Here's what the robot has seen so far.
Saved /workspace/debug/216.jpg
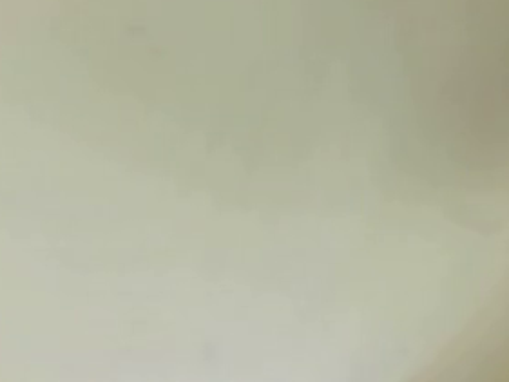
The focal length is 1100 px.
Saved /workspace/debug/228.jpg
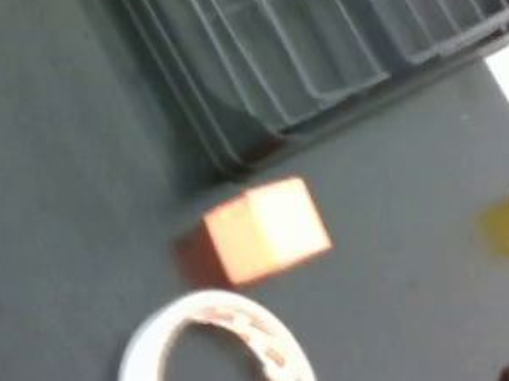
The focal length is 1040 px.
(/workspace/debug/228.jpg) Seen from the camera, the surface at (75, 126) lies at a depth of 0.493m.
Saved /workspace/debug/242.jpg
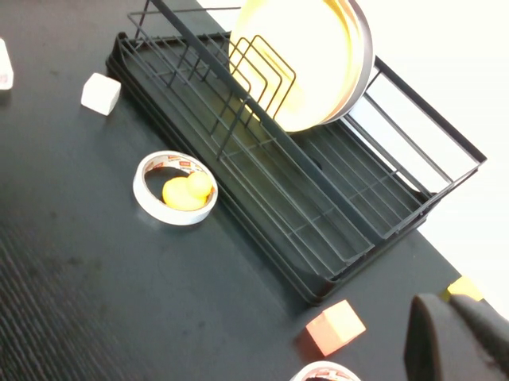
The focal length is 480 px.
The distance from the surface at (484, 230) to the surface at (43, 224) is 0.570m.
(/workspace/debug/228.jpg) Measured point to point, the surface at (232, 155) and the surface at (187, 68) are 0.051m apart.
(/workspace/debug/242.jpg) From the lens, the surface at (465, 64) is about 0.646m away.
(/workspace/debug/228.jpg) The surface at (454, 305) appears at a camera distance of 0.620m.
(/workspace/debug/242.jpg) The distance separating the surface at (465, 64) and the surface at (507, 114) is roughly 0.086m.
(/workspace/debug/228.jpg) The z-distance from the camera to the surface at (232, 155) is 0.539m.
